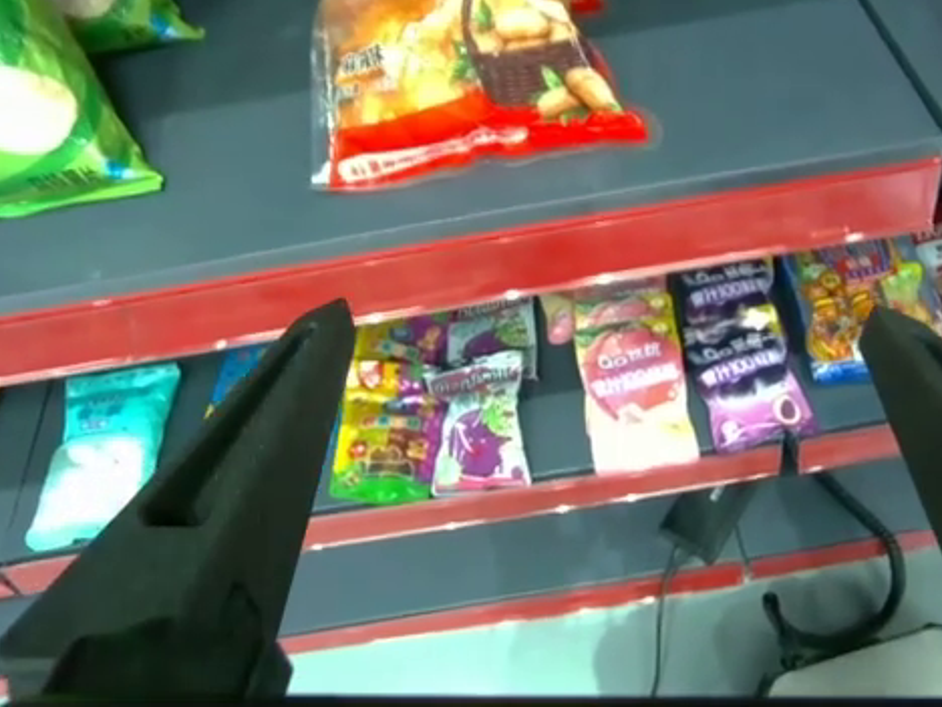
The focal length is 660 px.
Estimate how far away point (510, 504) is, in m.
0.712
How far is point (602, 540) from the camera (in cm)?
104.0
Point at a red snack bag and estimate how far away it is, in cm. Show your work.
Location: (463, 73)
Endpoints: (321, 86), (610, 86)
Size in the image = 610 − 321 = 289 px
Actual size ≈ 15.8 cm
Depth = focal length × actual size ÷ size in the image = 660 × 15.8 ÷ 289 = 36.1 cm
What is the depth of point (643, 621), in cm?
104.3
